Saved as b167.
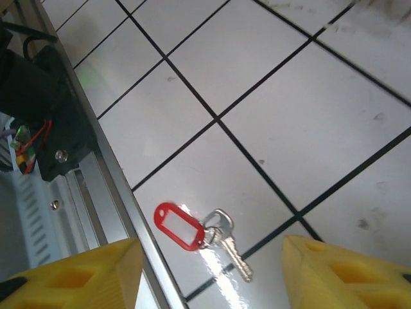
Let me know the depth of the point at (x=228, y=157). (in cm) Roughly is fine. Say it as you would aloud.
Twenty centimetres
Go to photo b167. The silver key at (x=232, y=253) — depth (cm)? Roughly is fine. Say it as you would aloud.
Eighteen centimetres
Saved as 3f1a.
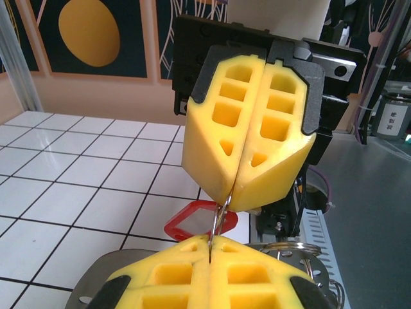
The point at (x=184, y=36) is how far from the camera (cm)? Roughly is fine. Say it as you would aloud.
Thirteen centimetres
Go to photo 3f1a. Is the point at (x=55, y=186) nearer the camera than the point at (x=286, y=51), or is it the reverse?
The point at (x=286, y=51)
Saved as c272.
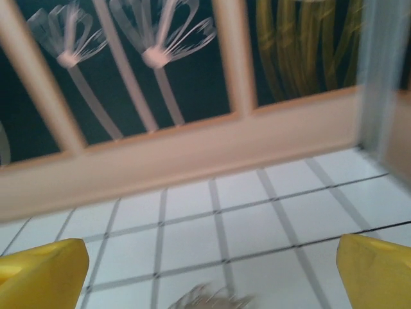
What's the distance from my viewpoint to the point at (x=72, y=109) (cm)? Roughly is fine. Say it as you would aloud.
Forty-seven centimetres
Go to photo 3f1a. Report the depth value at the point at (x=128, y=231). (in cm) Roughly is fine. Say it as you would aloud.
Forty-two centimetres
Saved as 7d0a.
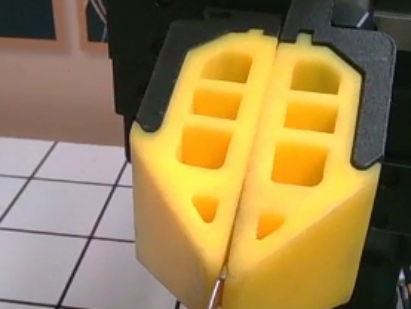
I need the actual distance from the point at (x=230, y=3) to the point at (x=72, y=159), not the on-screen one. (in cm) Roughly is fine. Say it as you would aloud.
Fifty-eight centimetres
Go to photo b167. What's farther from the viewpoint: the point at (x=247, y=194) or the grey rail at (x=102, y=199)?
The grey rail at (x=102, y=199)
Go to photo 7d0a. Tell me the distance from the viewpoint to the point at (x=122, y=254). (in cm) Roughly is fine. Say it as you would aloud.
Fifty-five centimetres
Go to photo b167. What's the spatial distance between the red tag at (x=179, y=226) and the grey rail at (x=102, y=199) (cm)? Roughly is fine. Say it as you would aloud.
Eight centimetres
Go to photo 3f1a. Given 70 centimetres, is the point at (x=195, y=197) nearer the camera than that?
Yes
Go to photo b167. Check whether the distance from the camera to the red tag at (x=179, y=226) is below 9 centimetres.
No
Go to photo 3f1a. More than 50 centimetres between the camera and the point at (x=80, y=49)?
Yes
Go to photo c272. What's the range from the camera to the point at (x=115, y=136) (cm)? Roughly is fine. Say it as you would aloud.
Fifty-one centimetres
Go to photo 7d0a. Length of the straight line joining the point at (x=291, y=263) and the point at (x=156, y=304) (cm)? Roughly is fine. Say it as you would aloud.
Forty-one centimetres
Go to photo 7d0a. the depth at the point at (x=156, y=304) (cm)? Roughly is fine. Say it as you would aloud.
Forty-nine centimetres
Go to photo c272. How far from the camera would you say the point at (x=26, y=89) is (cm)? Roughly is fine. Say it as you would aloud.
Forty-five centimetres
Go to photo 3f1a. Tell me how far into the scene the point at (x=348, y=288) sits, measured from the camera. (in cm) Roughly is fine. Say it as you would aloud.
Thirty-five centimetres
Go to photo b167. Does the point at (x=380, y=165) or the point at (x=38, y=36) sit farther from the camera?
The point at (x=38, y=36)
